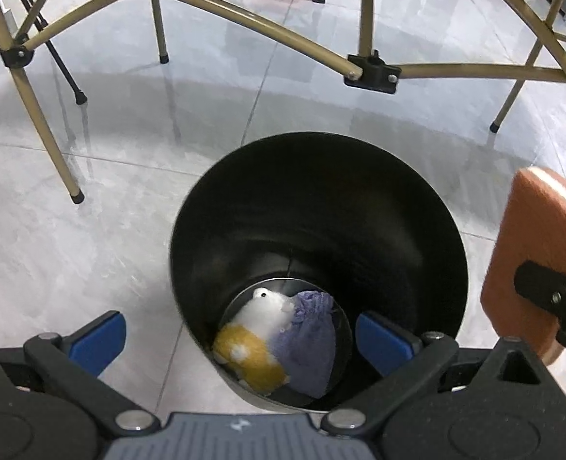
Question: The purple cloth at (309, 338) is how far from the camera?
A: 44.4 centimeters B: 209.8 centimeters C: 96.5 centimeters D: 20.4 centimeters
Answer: A

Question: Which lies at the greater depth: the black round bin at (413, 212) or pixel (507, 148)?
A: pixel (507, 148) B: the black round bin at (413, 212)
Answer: A

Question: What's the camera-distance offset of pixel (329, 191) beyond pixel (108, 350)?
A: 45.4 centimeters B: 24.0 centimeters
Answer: B

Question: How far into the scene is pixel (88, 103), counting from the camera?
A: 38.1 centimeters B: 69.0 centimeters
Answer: B

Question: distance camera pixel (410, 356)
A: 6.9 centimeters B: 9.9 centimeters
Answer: B

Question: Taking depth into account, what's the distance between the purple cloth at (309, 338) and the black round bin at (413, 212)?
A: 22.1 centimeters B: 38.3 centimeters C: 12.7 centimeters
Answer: A

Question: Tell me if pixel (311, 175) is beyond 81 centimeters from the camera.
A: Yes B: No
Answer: B

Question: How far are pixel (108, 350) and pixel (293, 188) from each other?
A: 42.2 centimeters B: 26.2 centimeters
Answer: B

